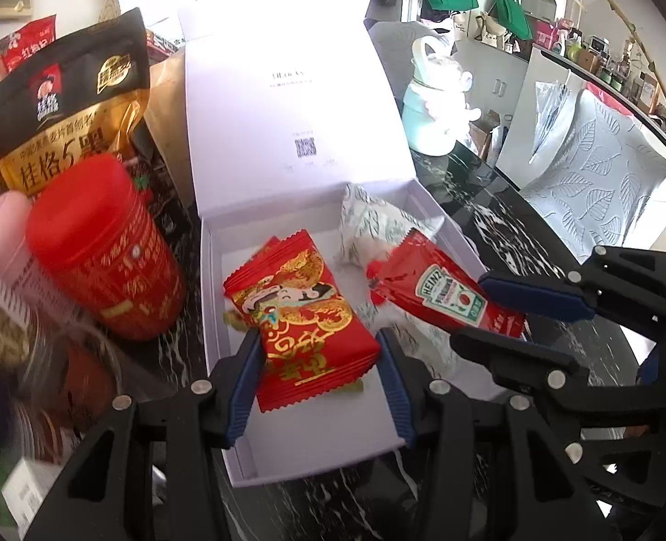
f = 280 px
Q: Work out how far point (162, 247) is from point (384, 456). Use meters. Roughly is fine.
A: roughly 0.25 m
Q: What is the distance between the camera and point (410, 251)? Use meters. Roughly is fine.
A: Looks like 0.12 m.
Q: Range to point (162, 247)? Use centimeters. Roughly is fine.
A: Around 20 cm.
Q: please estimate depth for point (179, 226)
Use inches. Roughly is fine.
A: It's 12 in away.
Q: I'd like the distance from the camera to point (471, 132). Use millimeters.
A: About 1726 mm from the camera.
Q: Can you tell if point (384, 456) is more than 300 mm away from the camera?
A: no
